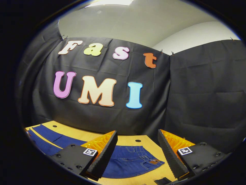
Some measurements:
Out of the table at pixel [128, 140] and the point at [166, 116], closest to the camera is the table at pixel [128, 140].
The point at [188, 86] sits 63 centimeters from the camera.
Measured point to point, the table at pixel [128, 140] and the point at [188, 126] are 60 centimeters apart.
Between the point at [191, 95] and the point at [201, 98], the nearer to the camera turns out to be the point at [201, 98].
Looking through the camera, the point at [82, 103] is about 66 centimeters away.
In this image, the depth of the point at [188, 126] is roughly 54 centimeters.
